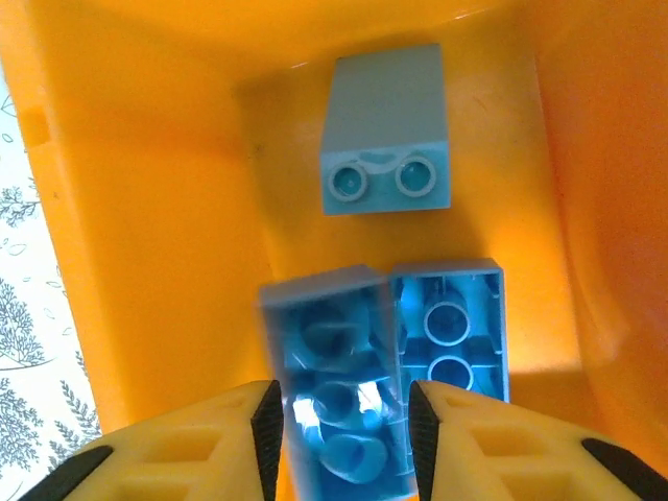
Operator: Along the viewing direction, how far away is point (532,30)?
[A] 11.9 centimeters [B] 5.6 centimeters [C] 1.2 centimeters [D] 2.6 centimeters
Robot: [A]
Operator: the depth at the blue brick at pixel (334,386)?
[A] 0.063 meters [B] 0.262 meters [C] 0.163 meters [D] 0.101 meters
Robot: [D]
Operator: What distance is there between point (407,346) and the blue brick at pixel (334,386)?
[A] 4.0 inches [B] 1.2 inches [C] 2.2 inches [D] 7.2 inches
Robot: [B]
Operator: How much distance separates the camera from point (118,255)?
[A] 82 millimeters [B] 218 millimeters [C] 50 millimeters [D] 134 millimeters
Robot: [A]
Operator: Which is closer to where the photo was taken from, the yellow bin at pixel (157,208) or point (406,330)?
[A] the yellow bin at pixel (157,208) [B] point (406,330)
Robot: [A]
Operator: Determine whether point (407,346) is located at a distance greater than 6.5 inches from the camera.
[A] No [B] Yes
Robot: [A]
